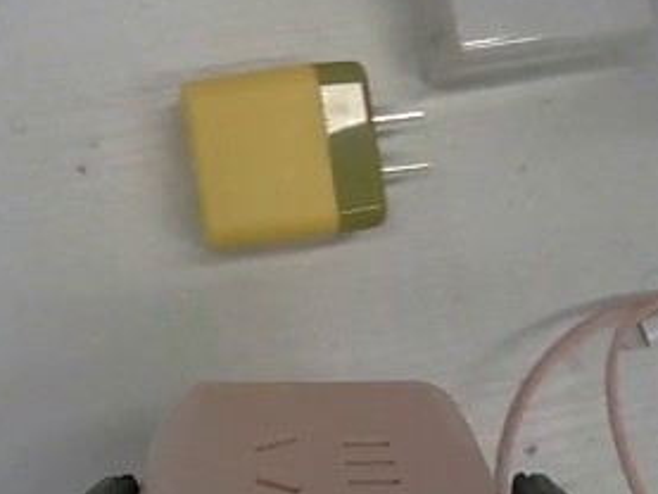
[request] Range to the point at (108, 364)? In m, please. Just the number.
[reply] 0.236
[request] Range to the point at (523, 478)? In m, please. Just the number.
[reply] 0.133
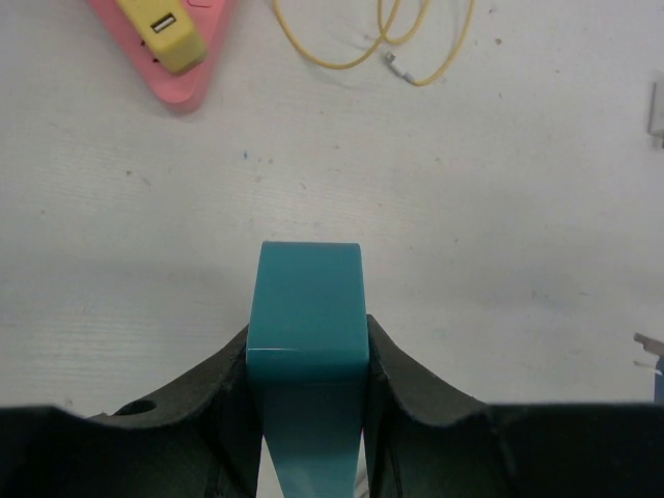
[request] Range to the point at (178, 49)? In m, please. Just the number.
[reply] 0.211
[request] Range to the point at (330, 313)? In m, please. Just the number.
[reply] 0.107
